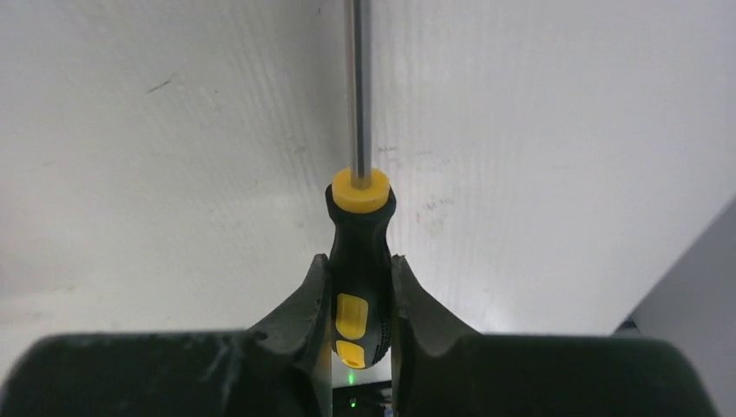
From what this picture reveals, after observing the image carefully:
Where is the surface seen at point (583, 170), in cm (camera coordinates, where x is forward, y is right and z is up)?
(19.2, 11.0, 2.1)

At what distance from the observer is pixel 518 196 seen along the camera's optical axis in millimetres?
201

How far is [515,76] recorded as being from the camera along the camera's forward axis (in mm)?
149

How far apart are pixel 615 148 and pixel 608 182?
0.02 m

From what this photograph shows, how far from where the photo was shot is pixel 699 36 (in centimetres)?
14.5

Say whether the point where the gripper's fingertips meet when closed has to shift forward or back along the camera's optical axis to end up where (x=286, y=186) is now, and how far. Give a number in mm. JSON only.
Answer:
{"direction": "forward", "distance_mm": 28}

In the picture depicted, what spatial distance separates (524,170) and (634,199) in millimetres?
81

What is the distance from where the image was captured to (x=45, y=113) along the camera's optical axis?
137 millimetres

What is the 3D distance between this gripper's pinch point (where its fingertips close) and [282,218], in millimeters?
63

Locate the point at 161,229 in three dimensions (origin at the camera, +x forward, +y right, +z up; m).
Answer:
(0.189, -0.105, -0.009)

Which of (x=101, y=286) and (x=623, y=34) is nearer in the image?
(x=623, y=34)

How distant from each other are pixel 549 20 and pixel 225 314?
24.5 cm

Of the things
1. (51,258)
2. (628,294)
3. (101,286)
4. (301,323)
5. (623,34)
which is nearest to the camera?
(301,323)

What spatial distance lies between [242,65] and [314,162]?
0.167 ft

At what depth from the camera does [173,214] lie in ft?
0.59

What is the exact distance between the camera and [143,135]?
148 mm

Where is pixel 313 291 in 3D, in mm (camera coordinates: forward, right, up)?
(101, -15, -21)

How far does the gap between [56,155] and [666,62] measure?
0.25 meters

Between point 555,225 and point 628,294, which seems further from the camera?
point 628,294

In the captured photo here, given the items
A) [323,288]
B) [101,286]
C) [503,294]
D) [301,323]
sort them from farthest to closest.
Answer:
[503,294] → [101,286] → [323,288] → [301,323]

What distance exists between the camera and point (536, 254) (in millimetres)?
244

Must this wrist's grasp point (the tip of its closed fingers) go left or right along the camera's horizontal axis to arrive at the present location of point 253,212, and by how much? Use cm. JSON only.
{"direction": "left", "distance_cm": 5.7}

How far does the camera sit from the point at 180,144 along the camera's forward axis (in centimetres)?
15.4

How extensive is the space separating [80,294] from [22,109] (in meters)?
0.13

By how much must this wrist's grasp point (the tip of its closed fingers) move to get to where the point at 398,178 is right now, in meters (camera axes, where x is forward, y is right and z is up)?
(0.032, 0.016, 0.034)

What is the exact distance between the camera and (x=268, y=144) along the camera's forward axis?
0.16 m
